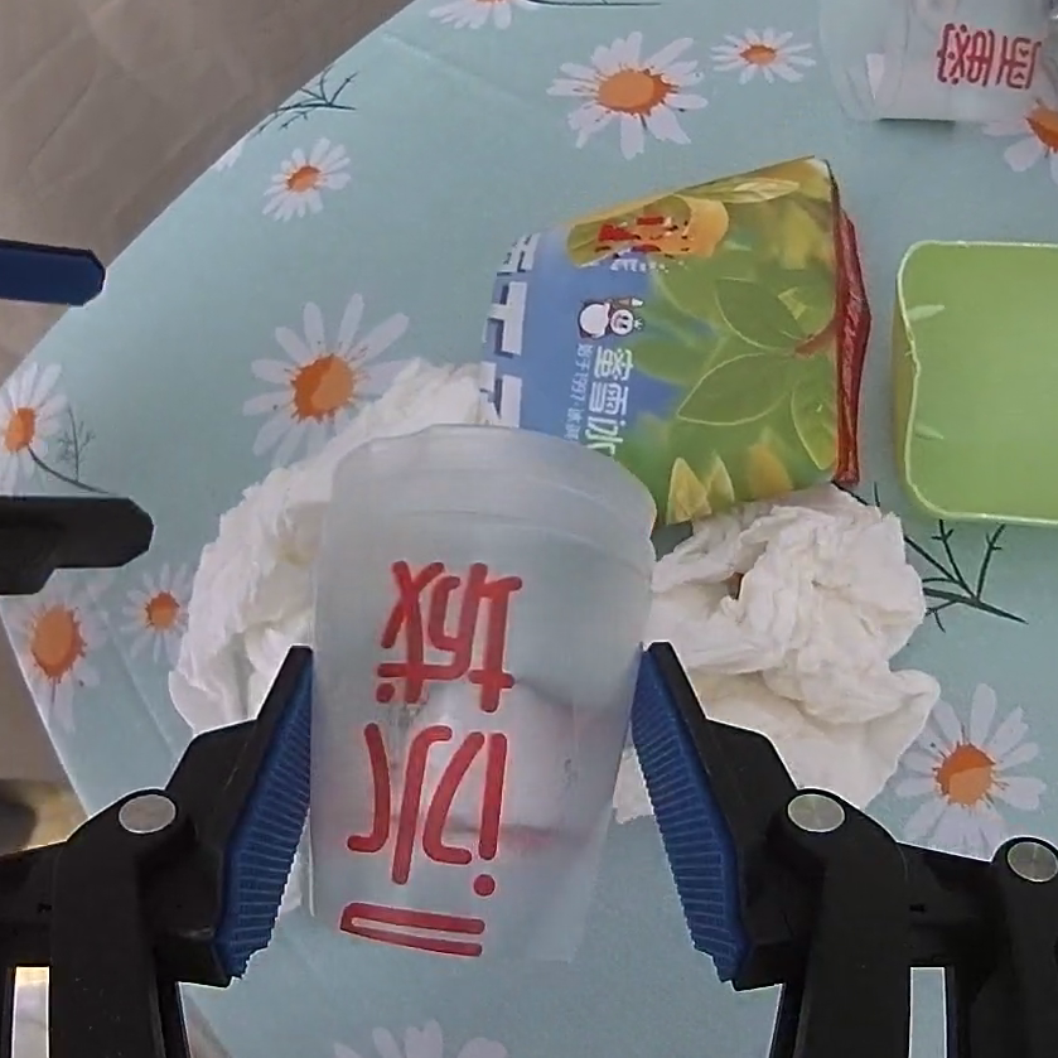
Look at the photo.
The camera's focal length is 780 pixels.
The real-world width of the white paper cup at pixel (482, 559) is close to 4cm.
